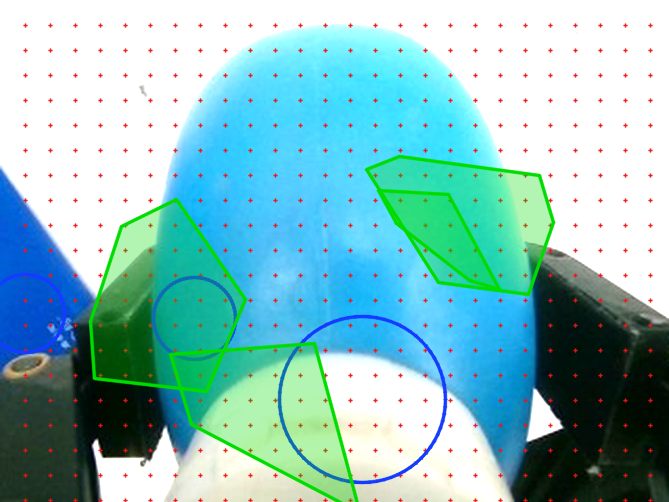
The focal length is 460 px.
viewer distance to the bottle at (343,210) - 2.6 inches
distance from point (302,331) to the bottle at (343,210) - 0.7 inches
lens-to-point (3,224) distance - 7.7 inches
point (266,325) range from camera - 2.5 inches
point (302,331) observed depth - 2.4 inches
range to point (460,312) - 2.7 inches
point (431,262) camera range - 2.6 inches
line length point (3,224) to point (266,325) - 7.7 inches
